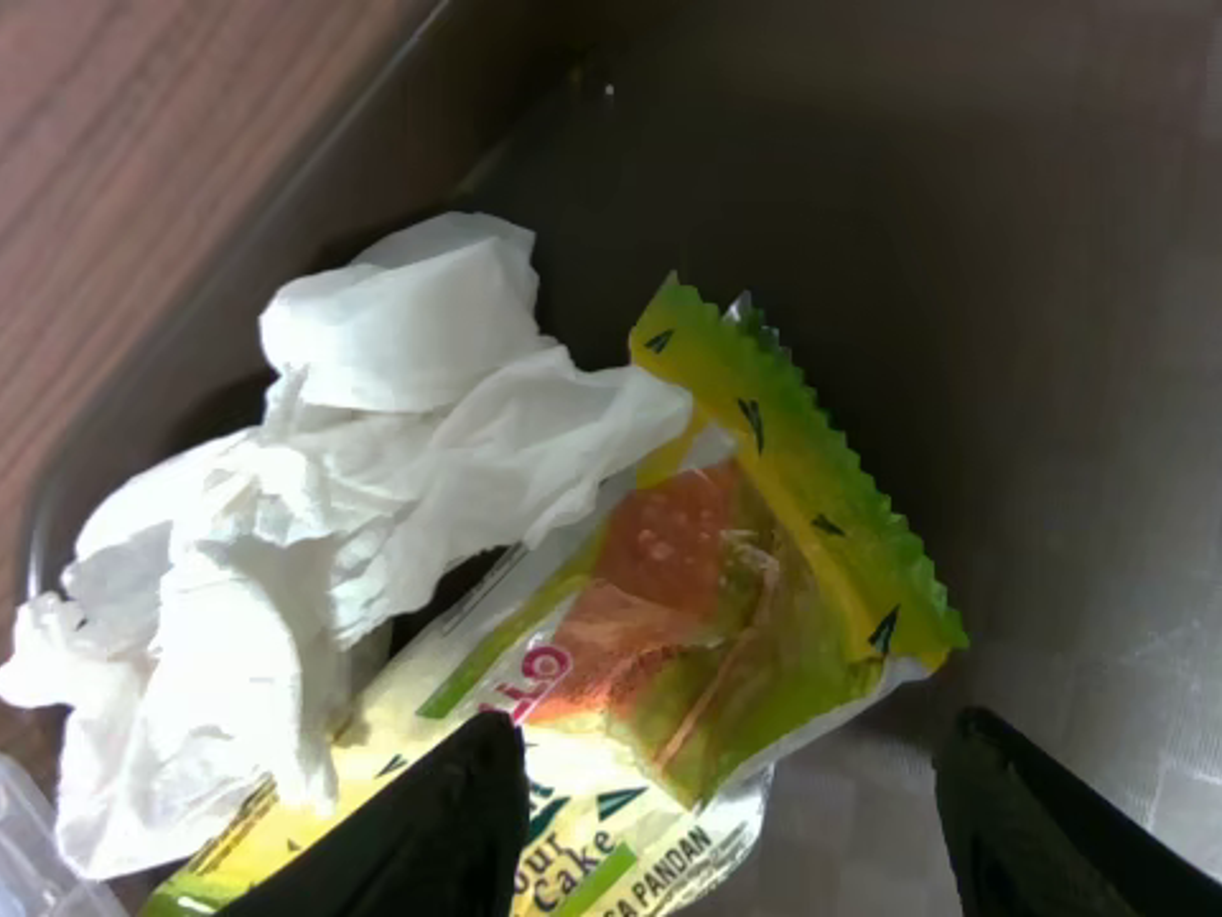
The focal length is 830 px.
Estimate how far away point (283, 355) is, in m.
0.107
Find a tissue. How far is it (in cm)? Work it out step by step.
Pixel: (439, 444)
Edges: (58, 813), (534, 303)
Apparent size = sqrt((534 - 58)**2 + (813 - 303)**2) = 698 px
Real size ~ 8.8 cm
Distance = focal length * real size / apparent size = 830 * 8.8 / 698 = 10.5 cm
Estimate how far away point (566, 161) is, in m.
0.118
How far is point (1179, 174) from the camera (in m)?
0.095
